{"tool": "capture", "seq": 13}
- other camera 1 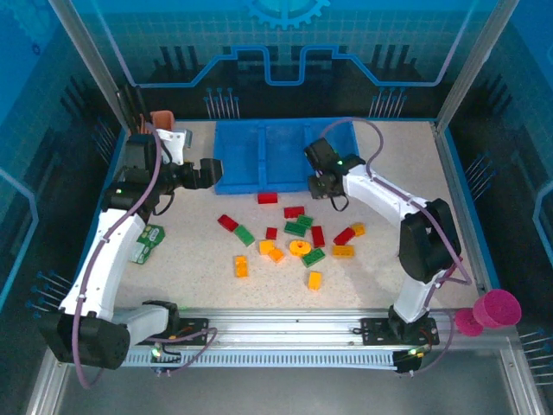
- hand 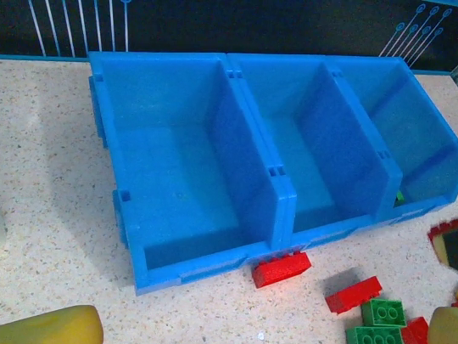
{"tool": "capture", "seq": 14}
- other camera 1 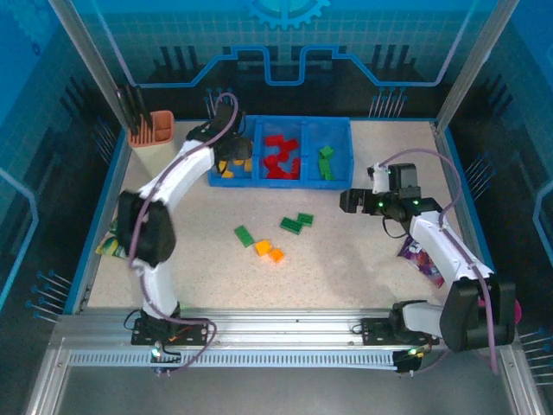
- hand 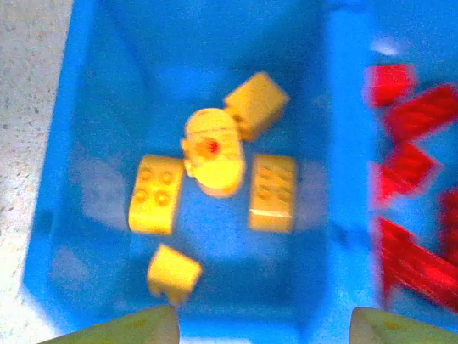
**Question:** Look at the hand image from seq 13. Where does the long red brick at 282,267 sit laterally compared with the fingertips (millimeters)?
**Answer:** right 21

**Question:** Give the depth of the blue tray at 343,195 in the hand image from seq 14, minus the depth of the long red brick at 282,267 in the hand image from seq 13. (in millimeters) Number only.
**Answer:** -216

